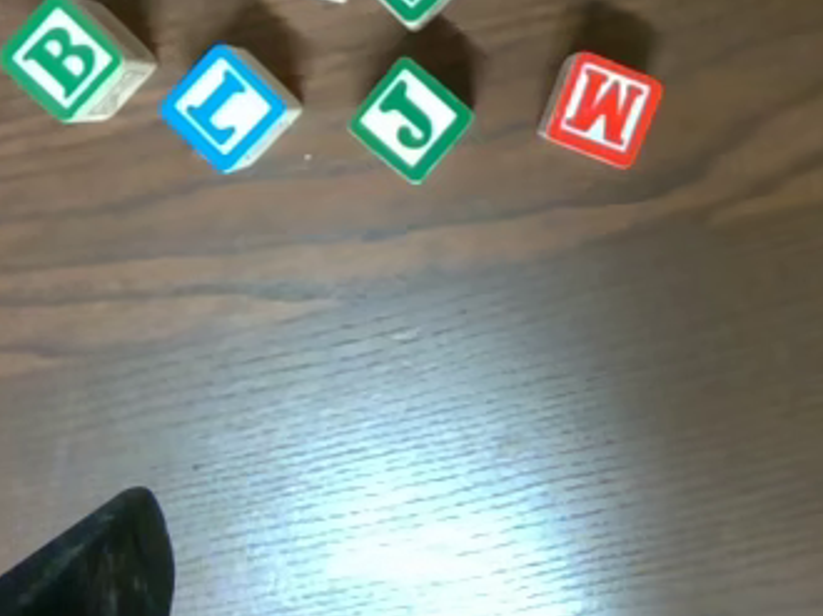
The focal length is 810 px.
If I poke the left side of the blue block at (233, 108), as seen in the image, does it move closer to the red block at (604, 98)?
yes
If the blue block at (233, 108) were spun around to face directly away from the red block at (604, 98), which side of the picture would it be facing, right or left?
left
